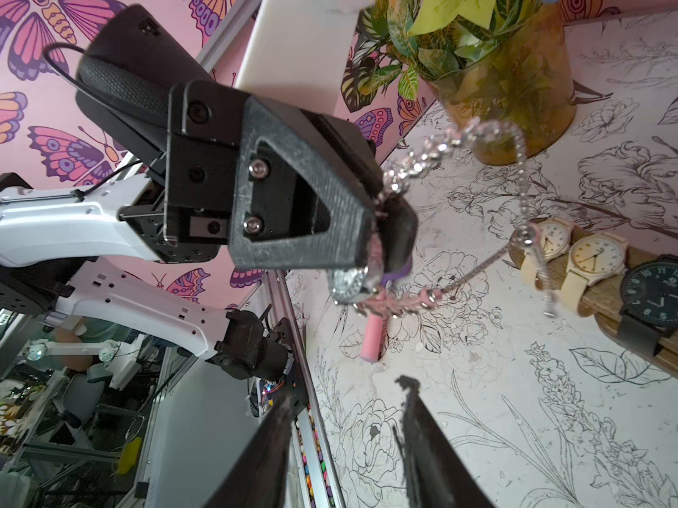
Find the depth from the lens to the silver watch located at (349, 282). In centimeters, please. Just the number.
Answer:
8.3
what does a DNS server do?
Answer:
It translates domain names into IP addresses.
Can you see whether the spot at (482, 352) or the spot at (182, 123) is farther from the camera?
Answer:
spot at (482, 352)
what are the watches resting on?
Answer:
A brown wooden-looking stand
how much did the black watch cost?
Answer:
Can't tell from the photo
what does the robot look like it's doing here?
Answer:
A robot arm seems to be handling a beaded chain near a watch display.
